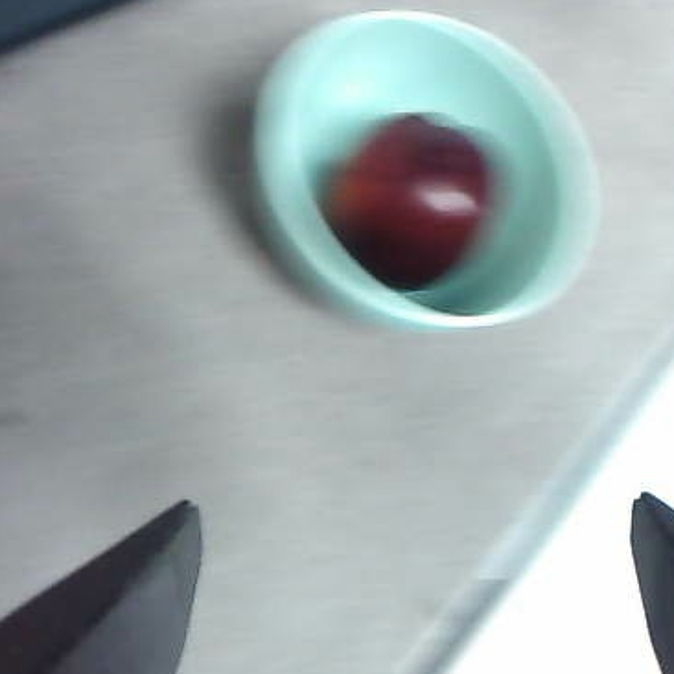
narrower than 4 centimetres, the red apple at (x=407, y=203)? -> No
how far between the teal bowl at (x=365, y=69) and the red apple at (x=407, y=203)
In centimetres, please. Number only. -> 6.7
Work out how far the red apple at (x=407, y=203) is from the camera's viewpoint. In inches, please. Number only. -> 11.1
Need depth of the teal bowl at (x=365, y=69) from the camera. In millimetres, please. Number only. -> 316
